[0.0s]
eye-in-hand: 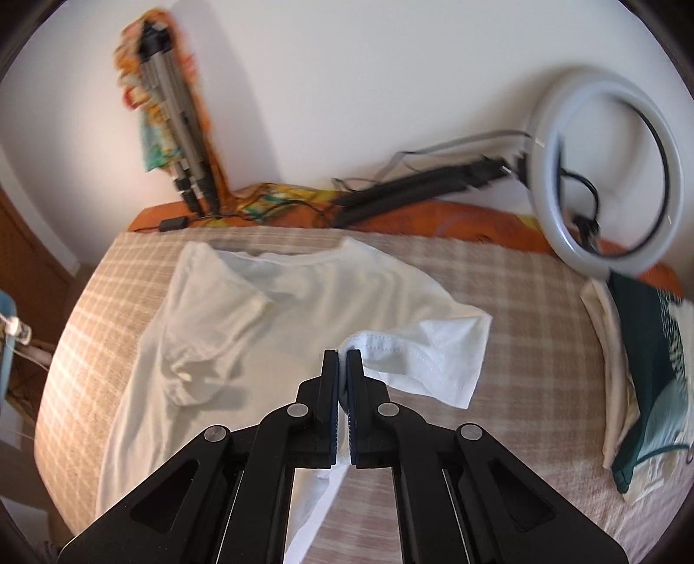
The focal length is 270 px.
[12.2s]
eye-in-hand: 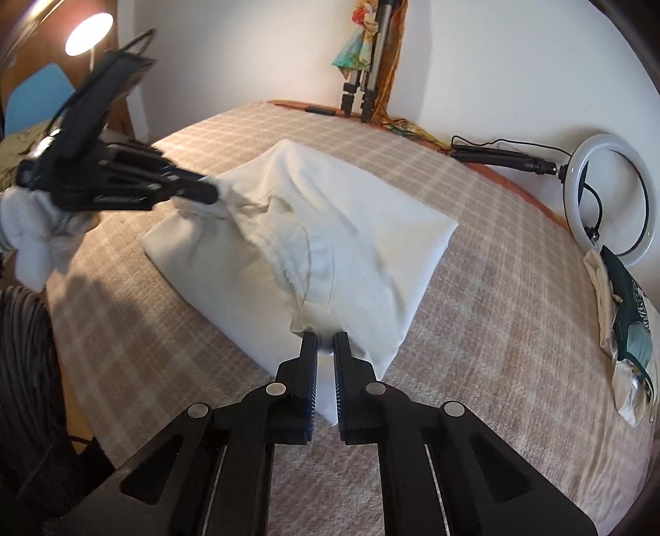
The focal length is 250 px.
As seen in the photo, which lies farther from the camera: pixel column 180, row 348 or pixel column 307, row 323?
pixel column 180, row 348

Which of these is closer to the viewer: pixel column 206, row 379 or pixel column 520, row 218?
pixel column 206, row 379

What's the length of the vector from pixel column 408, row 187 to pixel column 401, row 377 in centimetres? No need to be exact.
22

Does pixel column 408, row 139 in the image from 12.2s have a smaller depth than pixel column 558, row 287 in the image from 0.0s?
No.

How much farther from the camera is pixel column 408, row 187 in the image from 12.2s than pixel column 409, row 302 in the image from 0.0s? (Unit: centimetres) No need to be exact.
5

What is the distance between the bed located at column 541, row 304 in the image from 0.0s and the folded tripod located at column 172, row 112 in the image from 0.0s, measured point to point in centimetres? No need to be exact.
46

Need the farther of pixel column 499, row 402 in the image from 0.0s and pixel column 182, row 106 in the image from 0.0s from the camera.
pixel column 182, row 106 in the image from 0.0s

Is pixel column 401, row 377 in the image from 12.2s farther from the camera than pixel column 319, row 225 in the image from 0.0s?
No.

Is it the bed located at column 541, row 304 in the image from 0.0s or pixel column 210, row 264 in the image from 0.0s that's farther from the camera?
pixel column 210, row 264 in the image from 0.0s

